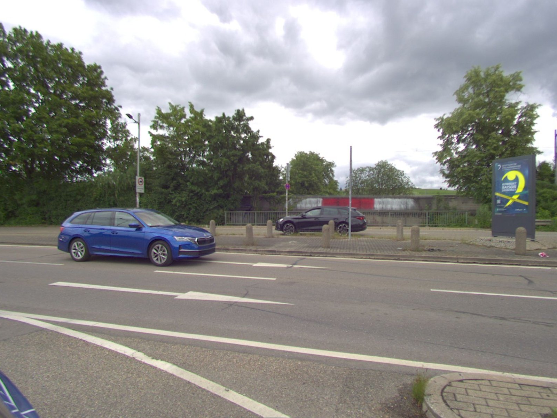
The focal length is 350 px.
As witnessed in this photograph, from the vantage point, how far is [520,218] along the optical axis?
11422mm

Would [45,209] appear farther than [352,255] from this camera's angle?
Yes

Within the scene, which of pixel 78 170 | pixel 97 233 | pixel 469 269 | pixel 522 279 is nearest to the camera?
pixel 522 279

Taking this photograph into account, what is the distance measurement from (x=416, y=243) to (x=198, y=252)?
7.65m

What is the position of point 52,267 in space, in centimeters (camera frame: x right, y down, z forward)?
(-562, 142, 859)

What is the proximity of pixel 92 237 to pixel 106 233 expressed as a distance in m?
0.46

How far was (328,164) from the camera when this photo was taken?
175 feet

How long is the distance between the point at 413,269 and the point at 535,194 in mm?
6121

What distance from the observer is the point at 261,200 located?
108ft

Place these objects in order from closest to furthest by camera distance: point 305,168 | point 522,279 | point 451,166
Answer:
point 522,279
point 451,166
point 305,168

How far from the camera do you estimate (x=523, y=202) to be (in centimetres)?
1140

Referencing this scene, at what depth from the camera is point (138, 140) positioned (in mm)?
27148

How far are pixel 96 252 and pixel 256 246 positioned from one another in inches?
193

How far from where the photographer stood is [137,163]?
97.1 ft

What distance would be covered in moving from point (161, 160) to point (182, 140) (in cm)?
240

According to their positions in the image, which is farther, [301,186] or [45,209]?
[301,186]

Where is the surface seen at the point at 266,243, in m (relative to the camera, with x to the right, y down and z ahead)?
(-0.45, 1.25, 12.81)

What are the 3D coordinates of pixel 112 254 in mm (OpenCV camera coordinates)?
(-4340, 1171, 9067)

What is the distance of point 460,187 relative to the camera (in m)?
23.7

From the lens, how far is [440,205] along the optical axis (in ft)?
92.6

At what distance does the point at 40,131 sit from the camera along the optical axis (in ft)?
85.7

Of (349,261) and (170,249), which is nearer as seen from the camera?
(170,249)

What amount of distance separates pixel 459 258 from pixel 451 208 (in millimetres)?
15925
